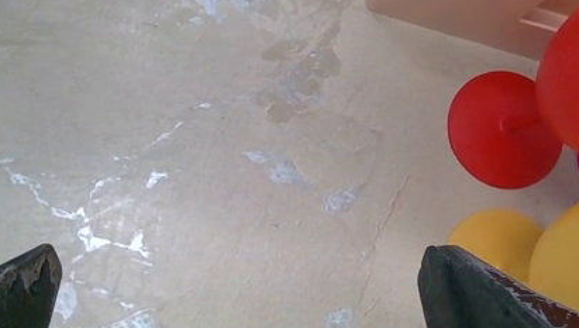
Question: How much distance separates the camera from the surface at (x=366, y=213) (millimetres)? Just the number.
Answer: 358

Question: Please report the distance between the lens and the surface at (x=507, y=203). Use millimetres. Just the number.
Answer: 369

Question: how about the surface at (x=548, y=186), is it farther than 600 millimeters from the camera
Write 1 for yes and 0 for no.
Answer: 0

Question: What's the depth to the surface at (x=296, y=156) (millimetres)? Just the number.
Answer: 358

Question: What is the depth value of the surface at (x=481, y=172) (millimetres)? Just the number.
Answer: 368

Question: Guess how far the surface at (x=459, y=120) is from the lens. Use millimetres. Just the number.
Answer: 371

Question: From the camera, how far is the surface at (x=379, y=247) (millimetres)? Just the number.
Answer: 356

